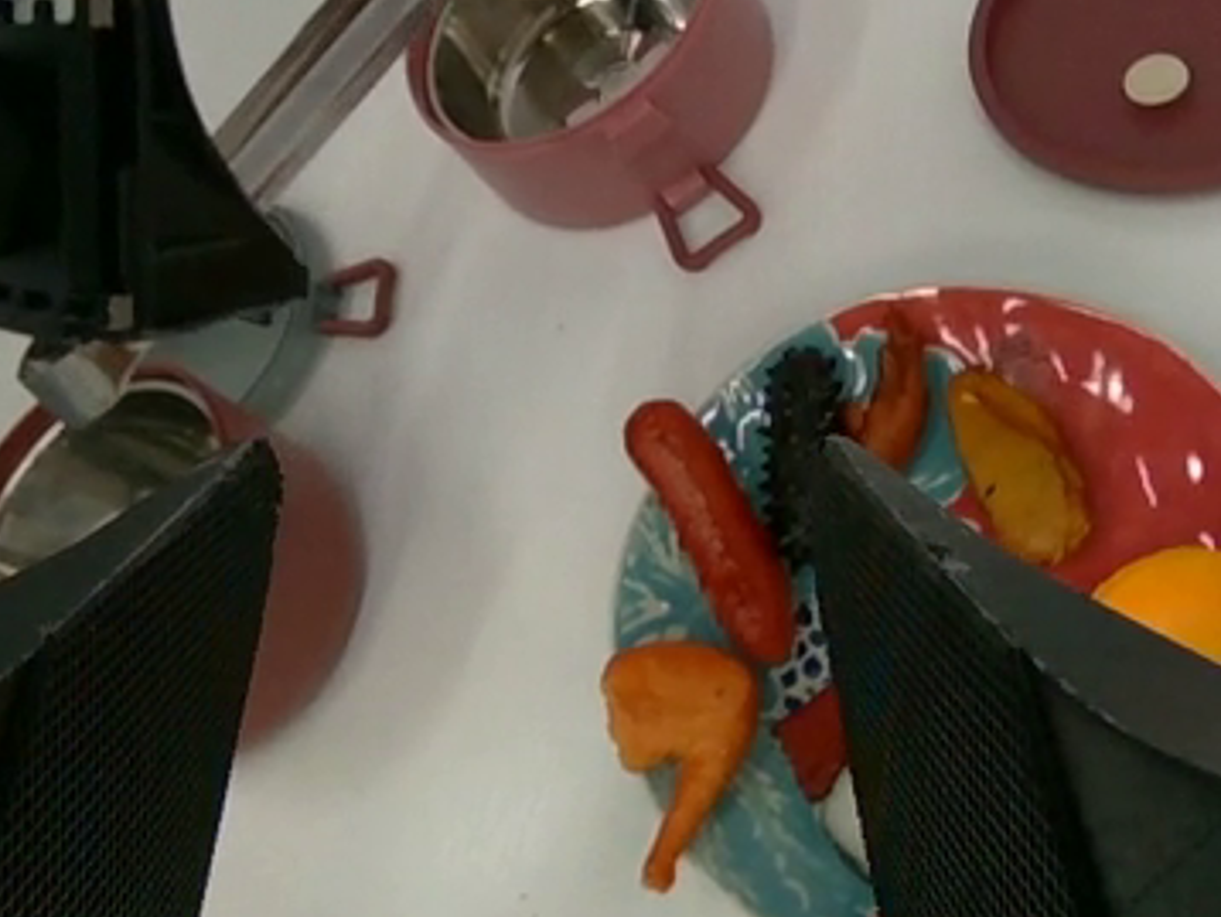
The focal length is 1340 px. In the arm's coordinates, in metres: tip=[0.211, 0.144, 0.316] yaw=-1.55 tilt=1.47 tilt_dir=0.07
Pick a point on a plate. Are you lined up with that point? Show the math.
Plate: at (1174, 461)
Going straight down, the gripper lands at: (1043, 874)
Offset right in the image ~ 0.062 m
Offset up in the image ~ 0.106 m
Image right, in the arm's axes = (cos(yaw), sin(yaw)) = (cos(-1.55), sin(-1.55)) = (0.021, -1.000)
Image up, in the arm's axes = (-sin(yaw), cos(yaw)) = (1.000, 0.021)
Move = offset right * image right + offset up * image up = 0.062 * (0.021, -1.000) + 0.106 * (1.000, 0.021) = (0.107, -0.060) m
New position = tip + move = (0.211, 0.144) + (0.107, -0.060) = (0.318, 0.084) m
Length of the move = sqrt(0.107**2 + (-0.060)**2) = 0.123 m
Lined up (within 0.02 m)? 0.123 >= 0.02, so no
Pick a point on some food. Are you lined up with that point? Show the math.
Food: at (1205, 598)
Going straight down, the gripper lands at: (1043, 874)
Offset right in the image ~ 0.061 m
Offset up in the image ~ 0.057 m
Image right, in the arm's axes = (cos(yaw), sin(yaw)) = (cos(-1.55), sin(-1.55)) = (0.021, -1.000)
Image up, in the arm's axes = (-sin(yaw), cos(yaw)) = (1.000, 0.021)
Move = offset right * image right + offset up * image up = 0.061 * (0.021, -1.000) + 0.057 * (1.000, 0.021) = (0.058, -0.060) m
New position = tip + move = (0.211, 0.144) + (0.058, -0.060) = (0.269, 0.084) m
Length of the move = sqrt(0.058**2 + (-0.060)**2) = 0.083 m
Lined up (within 0.02 m)? 0.083 >= 0.02, so no
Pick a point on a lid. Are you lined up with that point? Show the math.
Lid: at (1198, 18)
Going straight down, the gripper lands at: (1043, 874)
Offset right in the image ~ 0.110 m
Offset up in the image ~ 0.274 m
Image right, in the arm's axes = (cos(yaw), sin(yaw)) = (cos(-1.55), sin(-1.55)) = (0.021, -1.000)
Image up, in the arm's axes = (-sin(yaw), cos(yaw)) = (1.000, 0.021)
Move = offset right * image right + offset up * image up = 0.110 * (0.021, -1.000) + 0.274 * (1.000, 0.021) = (0.276, -0.104) m
New position = tip + move = (0.211, 0.144) + (0.276, -0.104) = (0.487, 0.040) m
Length of the move = sqrt(0.276**2 + (-0.104)**2) = 0.295 m
Lined up (within 0.02 m)? 0.295 >= 0.02, so no
